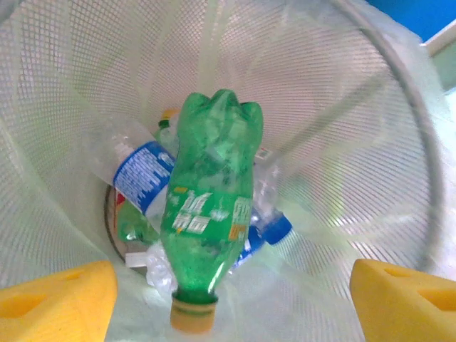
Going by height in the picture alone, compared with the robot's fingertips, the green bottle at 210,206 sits higher.
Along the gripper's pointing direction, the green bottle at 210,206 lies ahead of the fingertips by 6 centimetres.
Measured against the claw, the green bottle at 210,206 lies left.
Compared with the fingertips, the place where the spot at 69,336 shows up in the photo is lower.
